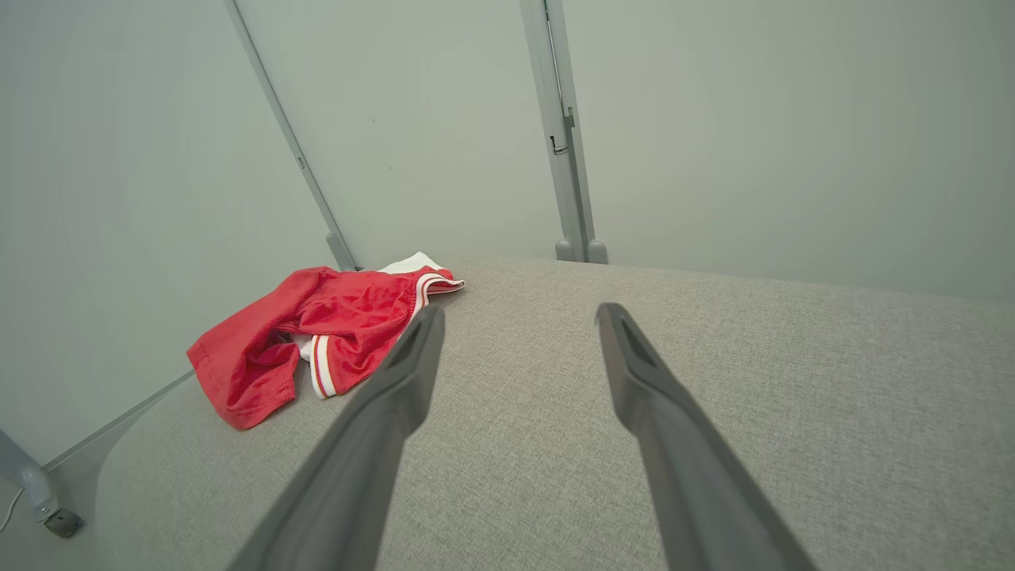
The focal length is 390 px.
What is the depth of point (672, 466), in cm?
6.7
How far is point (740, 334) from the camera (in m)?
0.283
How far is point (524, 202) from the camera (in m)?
0.814
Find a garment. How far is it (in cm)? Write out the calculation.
Pixel: (333, 318)
Opposite edges: (212, 405), (428, 258)
Size in pixels = sqrt((428 - 212)^2 + (405 - 258)^2) = 261 px
Physical size ≈ 29.4 cm
Depth = focal length * physical size / size in pixels = 390 * 29.4 / 261 = 43.9 cm
